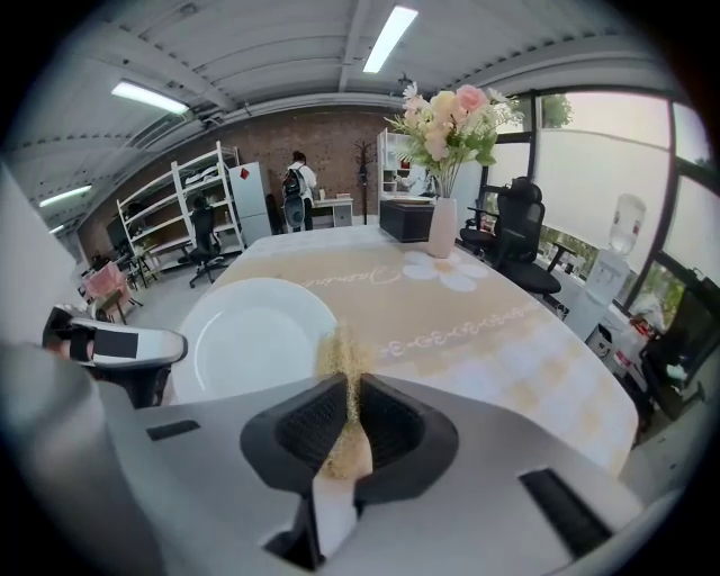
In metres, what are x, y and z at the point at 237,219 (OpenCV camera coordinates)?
(-1.987, -1.192, 2.405)

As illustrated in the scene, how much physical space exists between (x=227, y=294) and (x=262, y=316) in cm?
4.8

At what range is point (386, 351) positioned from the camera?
16.5 centimetres

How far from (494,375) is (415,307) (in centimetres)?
12.2

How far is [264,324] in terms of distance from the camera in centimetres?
16.0

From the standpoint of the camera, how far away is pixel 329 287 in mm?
271

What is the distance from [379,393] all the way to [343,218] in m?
3.093

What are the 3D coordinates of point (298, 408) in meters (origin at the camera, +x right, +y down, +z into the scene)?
(-0.025, 0.051, 0.063)

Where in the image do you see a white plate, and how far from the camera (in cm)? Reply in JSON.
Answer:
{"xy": [250, 336], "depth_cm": 15.6}

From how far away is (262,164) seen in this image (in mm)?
2173

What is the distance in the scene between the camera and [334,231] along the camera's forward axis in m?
0.569

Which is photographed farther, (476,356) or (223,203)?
(223,203)

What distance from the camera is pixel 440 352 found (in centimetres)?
15.8

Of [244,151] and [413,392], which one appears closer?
[413,392]

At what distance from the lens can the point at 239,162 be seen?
2.188m

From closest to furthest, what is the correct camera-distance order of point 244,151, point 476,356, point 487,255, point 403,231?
1. point 476,356
2. point 403,231
3. point 487,255
4. point 244,151

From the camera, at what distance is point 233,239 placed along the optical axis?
8.474 feet
